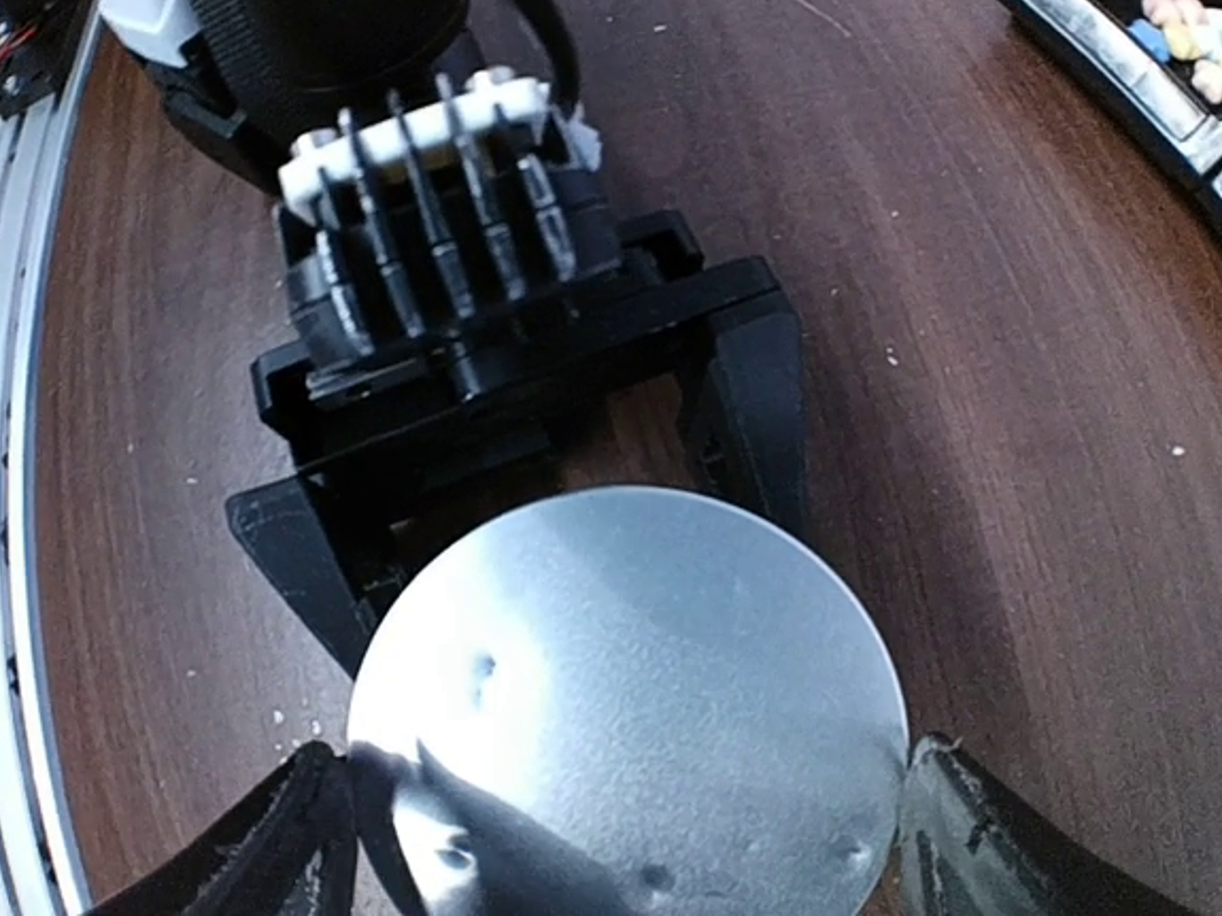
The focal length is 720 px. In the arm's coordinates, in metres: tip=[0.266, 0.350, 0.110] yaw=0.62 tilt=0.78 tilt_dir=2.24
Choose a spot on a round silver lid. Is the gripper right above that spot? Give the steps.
Round silver lid: at (630, 704)
Spot straight below the gripper: (625, 787)
Error right in the image ≈ 0.001 m
Error up in the image ≈ 0.013 m
Image right, in the arm's axes = (cos(yaw), sin(yaw)) = (cos(0.62), sin(0.62)) = (0.814, 0.581)
Image up, in the arm's axes = (-sin(yaw), cos(yaw)) = (-0.581, 0.814)
Move = error right × image right + error up × image up = 0.001 × (0.814, 0.581) + 0.013 × (-0.581, 0.814) = (-0.007, 0.011) m
Target = tip + move = (0.266, 0.350) + (-0.007, 0.011) = (0.259, 0.361) m
Length of the move = √((-0.007)² + 0.011²) = 0.013 m
Lined up (within 0.02 m)? 0.013 < 0.02, so yes
